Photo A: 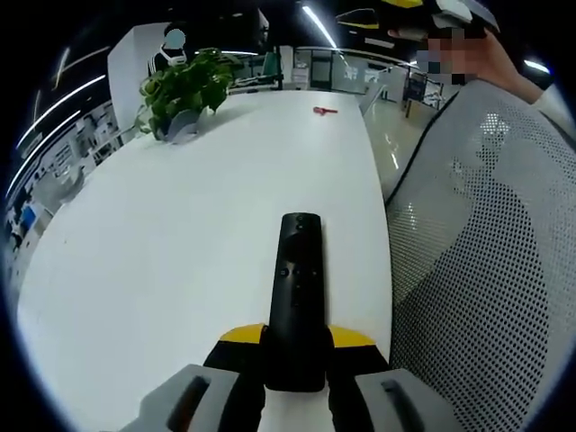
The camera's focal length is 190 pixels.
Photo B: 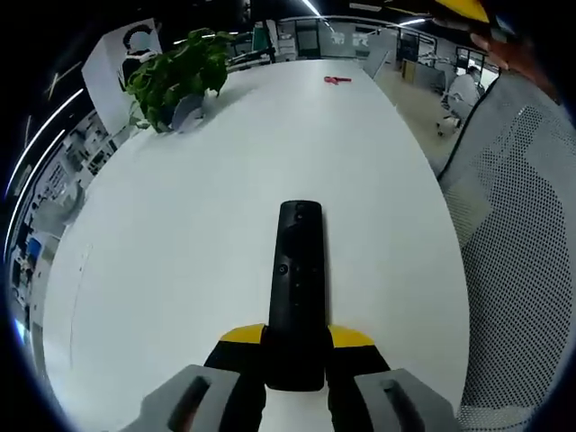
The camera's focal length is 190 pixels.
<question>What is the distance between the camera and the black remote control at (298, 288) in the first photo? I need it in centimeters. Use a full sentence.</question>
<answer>From where the picture was taken, the black remote control at (298, 288) in the first photo is about 11.8 centimeters away.</answer>
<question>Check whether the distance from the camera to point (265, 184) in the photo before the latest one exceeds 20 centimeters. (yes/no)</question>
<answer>Yes.</answer>
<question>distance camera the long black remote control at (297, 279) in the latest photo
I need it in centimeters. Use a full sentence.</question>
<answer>The long black remote control at (297, 279) in the latest photo appears at a camera distance of 11.8 centimeters.</answer>
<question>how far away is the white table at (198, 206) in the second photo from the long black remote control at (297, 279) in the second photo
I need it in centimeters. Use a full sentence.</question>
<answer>The 3D distance between the long black remote control at (297, 279) in the second photo and the white table at (198, 206) in the second photo comes to 16.0 centimeters.</answer>
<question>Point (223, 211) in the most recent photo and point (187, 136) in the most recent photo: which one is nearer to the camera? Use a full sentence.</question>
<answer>Between point (223, 211) in the most recent photo and point (187, 136) in the most recent photo, the one closer to the camera is point (223, 211) in the most recent photo.</answer>
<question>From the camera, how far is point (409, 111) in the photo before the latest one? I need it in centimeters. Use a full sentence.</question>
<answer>The camera is separated from point (409, 111) in the photo before the latest one by 370.0 centimeters.</answer>
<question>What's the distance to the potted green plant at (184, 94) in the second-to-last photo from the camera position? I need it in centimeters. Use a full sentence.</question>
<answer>The potted green plant at (184, 94) in the second-to-last photo is at a depth of 37.6 centimeters.</answer>
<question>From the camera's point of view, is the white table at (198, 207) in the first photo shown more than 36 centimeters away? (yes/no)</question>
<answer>No.</answer>
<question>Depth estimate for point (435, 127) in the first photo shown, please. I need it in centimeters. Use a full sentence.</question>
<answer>Point (435, 127) in the first photo shown is at a depth of 15.4 centimeters.</answer>
